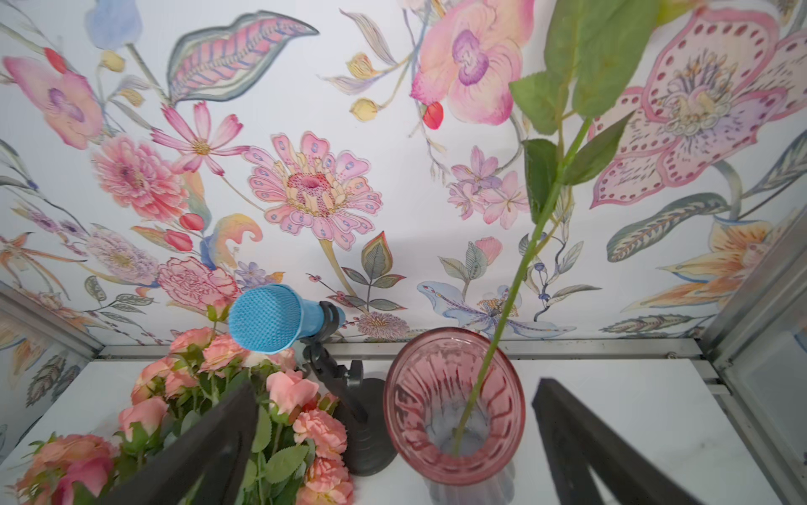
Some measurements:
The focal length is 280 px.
**Question:** Where does the vase lie, in m, relative to the point between the gripper's closed fingertips? Use camera axes x right, y down, z forward.
**Answer:** (0.032, 0.051, 0.138)

**Question:** Measured from the gripper fingertips, where does the blue bloom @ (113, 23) sit? Use m and the camera axes x right, y down, z forward, and give x, y, z.
**Answer:** (-0.237, -0.221, 0.141)

